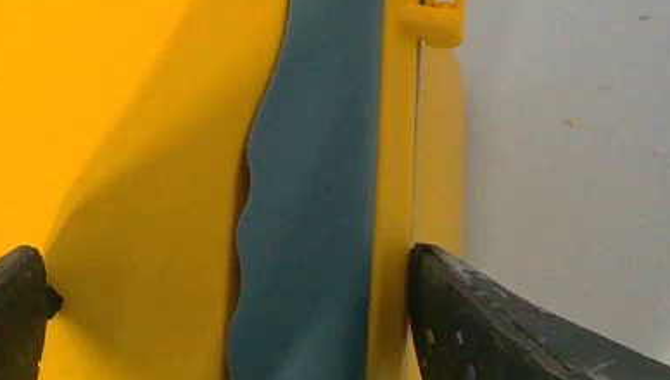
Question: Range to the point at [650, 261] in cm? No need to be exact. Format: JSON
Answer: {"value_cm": 26}

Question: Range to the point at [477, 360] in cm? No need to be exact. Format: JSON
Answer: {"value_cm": 11}

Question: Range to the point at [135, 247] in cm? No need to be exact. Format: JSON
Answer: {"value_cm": 14}

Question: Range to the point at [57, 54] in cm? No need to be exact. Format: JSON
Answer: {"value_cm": 15}

